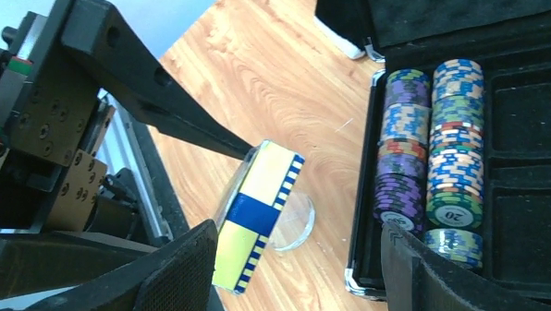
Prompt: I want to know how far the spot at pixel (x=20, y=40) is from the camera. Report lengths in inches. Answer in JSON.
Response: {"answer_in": 6.1}

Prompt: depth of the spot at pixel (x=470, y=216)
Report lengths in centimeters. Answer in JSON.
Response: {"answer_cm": 27.1}

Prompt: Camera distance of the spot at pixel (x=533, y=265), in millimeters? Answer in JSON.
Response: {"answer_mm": 253}

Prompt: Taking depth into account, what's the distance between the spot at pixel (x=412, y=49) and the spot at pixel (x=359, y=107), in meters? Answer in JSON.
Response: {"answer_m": 0.082}

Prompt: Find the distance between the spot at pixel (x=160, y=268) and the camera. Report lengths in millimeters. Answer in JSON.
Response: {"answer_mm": 99}

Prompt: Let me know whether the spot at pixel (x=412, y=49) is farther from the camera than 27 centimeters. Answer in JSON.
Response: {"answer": true}

